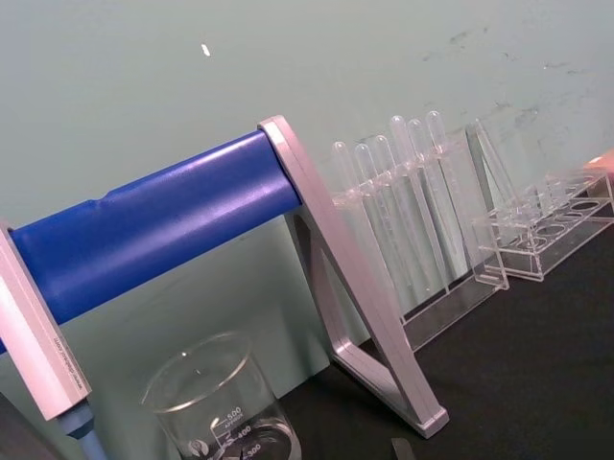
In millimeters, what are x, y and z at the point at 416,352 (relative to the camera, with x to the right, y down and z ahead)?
(126, 149, 439)

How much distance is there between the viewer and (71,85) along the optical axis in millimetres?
392

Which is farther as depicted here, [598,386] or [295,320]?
[295,320]

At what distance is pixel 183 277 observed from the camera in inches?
16.79

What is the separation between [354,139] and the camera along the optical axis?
51.6cm

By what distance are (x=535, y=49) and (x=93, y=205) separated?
70.2cm

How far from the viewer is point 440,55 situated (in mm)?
557

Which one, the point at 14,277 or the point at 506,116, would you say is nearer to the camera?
the point at 14,277

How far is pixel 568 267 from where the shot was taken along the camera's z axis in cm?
47.5

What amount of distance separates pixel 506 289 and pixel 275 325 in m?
0.30

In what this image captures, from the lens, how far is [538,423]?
12.42 inches

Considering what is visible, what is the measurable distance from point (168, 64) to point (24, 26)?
13.6 cm

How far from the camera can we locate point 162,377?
355 millimetres

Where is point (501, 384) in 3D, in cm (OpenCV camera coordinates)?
(18.5, 15.5, 36.1)

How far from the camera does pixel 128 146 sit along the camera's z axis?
415 millimetres

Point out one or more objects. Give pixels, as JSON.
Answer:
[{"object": "glass beaker", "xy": [222, 406]}]

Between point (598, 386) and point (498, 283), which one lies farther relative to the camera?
point (498, 283)

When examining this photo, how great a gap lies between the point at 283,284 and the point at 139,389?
20.0 centimetres
